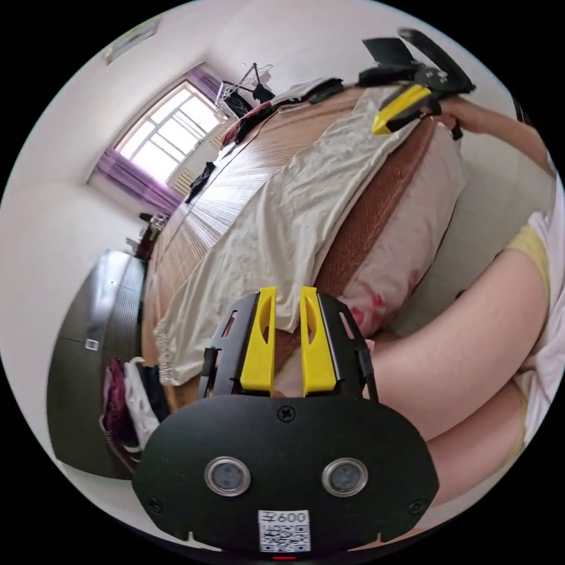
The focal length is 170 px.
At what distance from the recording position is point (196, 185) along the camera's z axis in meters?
2.14

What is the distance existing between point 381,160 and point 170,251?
2112 millimetres

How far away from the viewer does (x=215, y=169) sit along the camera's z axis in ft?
6.67

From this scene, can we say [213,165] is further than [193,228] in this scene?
Yes

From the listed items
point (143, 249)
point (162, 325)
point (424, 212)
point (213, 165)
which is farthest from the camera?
point (143, 249)

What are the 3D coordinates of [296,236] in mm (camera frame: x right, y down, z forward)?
(32, -177, 555)

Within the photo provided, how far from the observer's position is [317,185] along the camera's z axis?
23.43 inches

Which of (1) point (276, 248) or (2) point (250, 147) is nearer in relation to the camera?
(1) point (276, 248)

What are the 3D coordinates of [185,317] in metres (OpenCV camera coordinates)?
(-0.525, 0.148, 0.759)

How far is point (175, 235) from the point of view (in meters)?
1.83

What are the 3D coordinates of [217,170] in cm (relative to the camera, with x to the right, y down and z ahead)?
(-98.2, -166.0, 189.4)

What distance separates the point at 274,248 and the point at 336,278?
0.26 m

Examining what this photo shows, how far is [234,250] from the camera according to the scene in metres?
0.76

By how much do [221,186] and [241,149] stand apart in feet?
2.81

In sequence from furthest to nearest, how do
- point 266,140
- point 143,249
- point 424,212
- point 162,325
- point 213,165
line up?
1. point 143,249
2. point 213,165
3. point 266,140
4. point 162,325
5. point 424,212

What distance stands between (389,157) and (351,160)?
0.16 metres

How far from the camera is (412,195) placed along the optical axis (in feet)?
1.30

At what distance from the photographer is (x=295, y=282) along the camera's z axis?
0.49 meters

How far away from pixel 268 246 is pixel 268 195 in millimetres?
327

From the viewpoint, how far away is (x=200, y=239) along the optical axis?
1175 mm

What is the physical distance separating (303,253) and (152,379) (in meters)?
1.30

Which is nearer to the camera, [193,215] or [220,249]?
[220,249]

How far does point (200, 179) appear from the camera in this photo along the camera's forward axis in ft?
7.23
